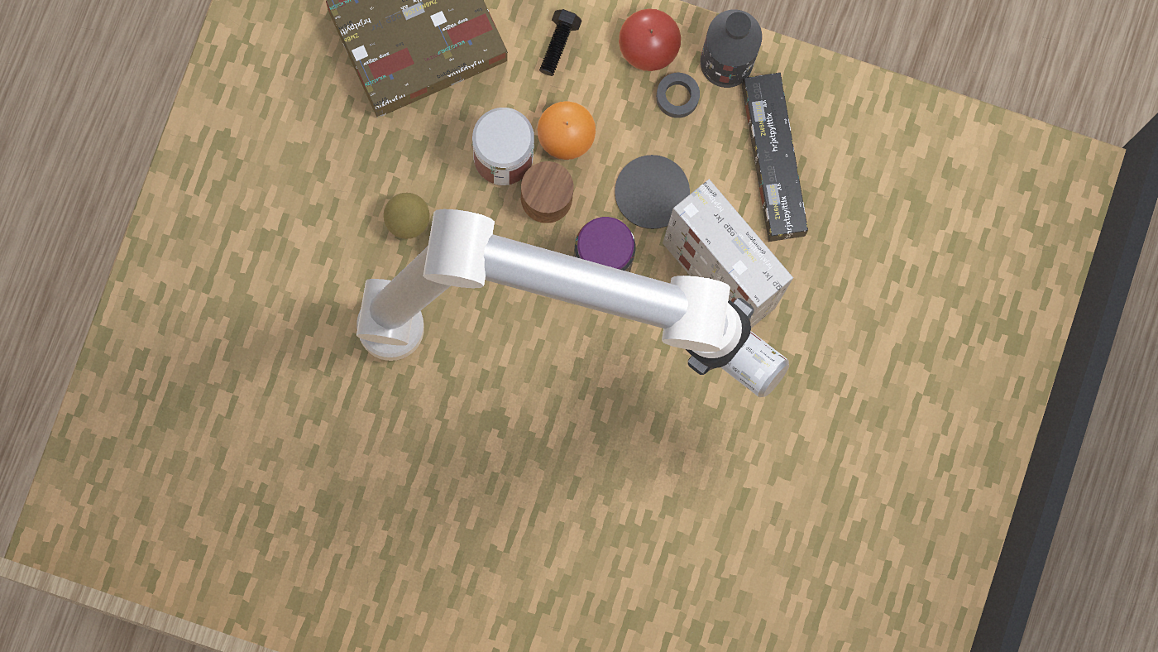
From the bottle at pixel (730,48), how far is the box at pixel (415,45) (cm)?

Approx. 39 centimeters

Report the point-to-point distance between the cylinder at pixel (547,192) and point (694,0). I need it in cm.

Approx. 90 centimeters

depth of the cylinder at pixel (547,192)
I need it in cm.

Approx. 330 centimeters

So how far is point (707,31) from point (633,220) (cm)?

Approx. 25 centimeters

